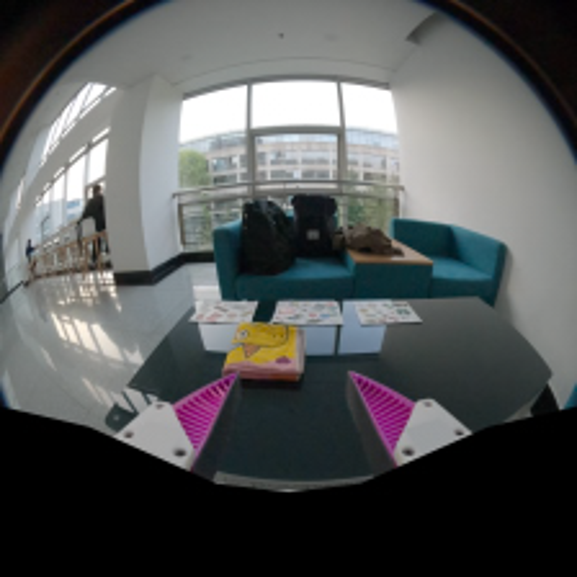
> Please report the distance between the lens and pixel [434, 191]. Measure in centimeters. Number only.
180
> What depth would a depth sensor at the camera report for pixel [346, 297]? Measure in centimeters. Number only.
111
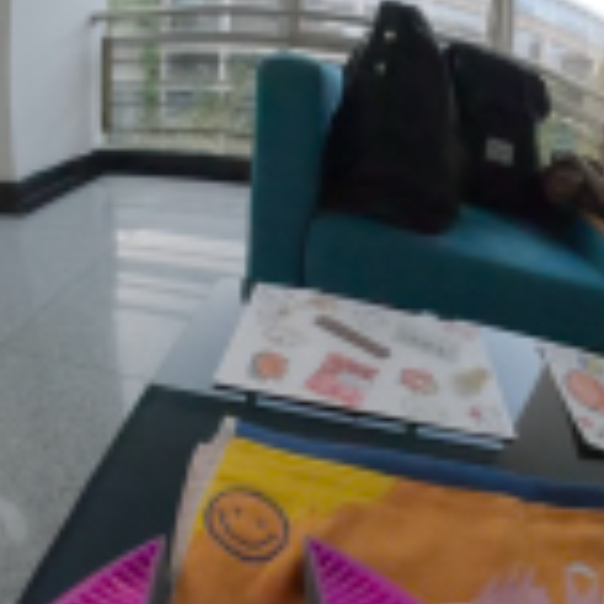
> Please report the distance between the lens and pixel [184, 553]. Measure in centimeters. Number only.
18
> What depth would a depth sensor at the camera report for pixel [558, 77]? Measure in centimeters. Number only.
220
